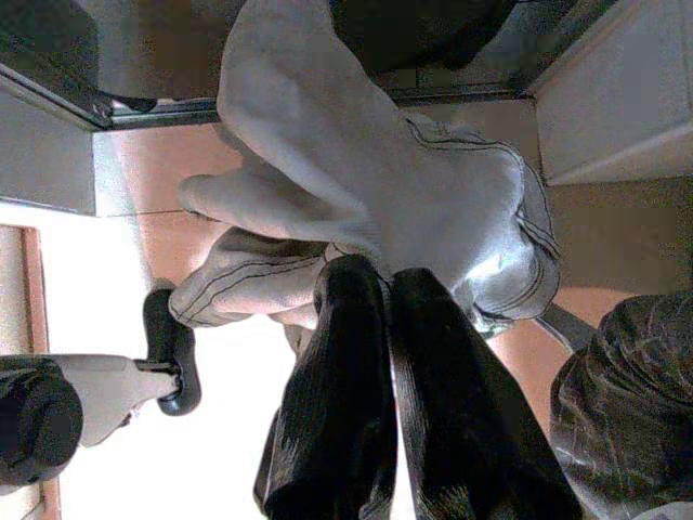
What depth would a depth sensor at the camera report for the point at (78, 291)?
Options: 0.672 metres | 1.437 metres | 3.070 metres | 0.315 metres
0.672 metres

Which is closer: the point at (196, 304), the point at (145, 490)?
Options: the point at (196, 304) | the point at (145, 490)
the point at (196, 304)

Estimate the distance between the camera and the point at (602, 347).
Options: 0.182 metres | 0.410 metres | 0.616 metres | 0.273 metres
0.273 metres

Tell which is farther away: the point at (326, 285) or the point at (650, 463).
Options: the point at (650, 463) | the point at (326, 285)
the point at (650, 463)

